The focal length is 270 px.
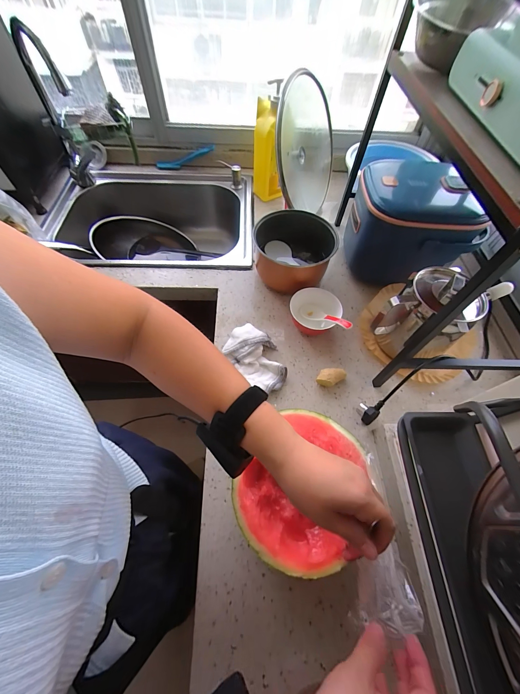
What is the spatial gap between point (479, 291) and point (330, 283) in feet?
1.331

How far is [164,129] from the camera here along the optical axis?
856 mm

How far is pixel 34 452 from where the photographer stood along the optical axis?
0.163m

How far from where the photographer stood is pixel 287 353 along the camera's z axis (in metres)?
0.589

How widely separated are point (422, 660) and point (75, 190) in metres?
1.241

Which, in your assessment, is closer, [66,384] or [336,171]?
[66,384]

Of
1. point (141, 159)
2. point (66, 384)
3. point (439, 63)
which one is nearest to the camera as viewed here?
point (66, 384)

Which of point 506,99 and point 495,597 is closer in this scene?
point 495,597

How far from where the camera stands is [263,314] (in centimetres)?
63.9

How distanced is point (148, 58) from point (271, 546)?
111.8 centimetres

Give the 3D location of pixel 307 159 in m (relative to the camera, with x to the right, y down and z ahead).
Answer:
(0.150, -0.593, 0.852)

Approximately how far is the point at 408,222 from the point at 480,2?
0.313 meters

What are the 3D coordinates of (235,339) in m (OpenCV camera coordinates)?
(-0.050, -0.016, 0.563)

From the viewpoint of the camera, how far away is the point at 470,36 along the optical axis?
0.371 metres

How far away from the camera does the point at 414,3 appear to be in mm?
442

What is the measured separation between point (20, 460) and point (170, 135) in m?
1.035

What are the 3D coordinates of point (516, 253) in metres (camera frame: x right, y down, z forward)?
(0.253, -0.092, 0.266)

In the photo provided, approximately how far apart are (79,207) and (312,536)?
120.4cm

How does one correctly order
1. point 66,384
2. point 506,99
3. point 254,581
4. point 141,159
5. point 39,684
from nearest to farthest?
point 39,684 → point 66,384 → point 506,99 → point 254,581 → point 141,159

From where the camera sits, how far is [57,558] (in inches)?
6.32

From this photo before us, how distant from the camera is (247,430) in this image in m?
0.260

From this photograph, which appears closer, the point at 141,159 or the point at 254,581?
the point at 254,581

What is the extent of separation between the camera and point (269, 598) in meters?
0.390
